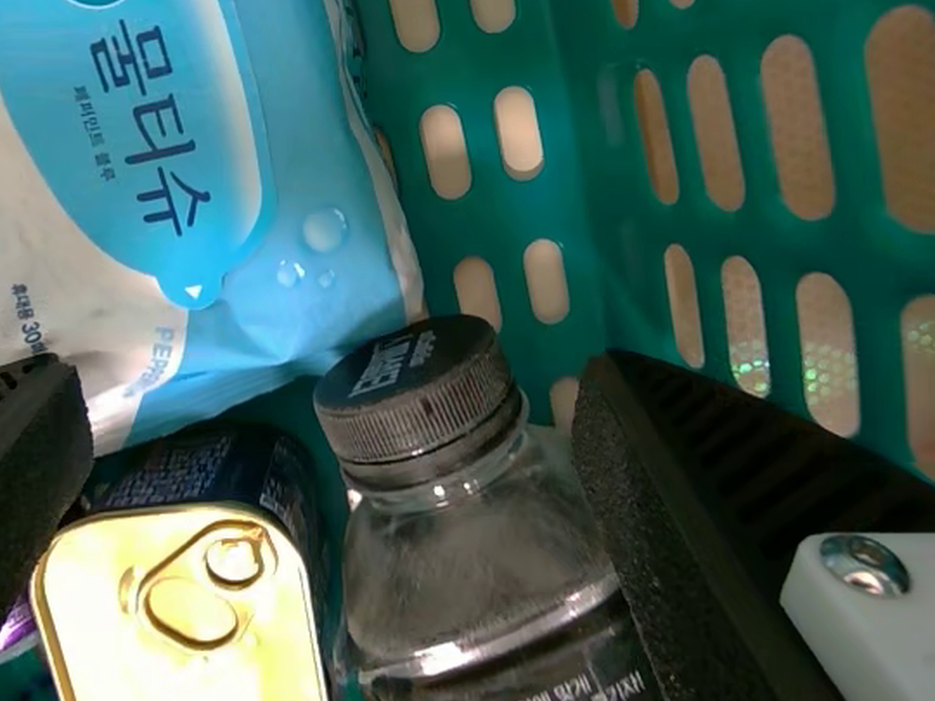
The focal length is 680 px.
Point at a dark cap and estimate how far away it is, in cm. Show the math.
Position in the image: (425, 397)
Edge pixels: (330, 442), (508, 365)
Size in the image = sqrt((508 - 330)^2 + (442 - 365)^2) = 194 px
Physical size: about 3.8 cm
Depth = focal length * physical size / size in the image = 680 * 3.8 / 194 = 13.3 cm
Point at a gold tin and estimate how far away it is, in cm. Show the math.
Position in the image: (175, 613)
Edge pixels: (43, 637), (312, 617)
Size in the image = sqrt((312 - 43)^2 + (637 - 617)^2) = 270 px
Physical size: about 5.7 cm
Depth = focal length * physical size / size in the image = 680 * 5.7 / 270 = 14.4 cm
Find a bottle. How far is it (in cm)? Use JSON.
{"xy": [490, 627], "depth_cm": 12.1}
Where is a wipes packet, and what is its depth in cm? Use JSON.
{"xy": [101, 141], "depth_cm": 12.2}
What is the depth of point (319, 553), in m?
0.154
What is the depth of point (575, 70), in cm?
15.3
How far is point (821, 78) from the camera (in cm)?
8.9
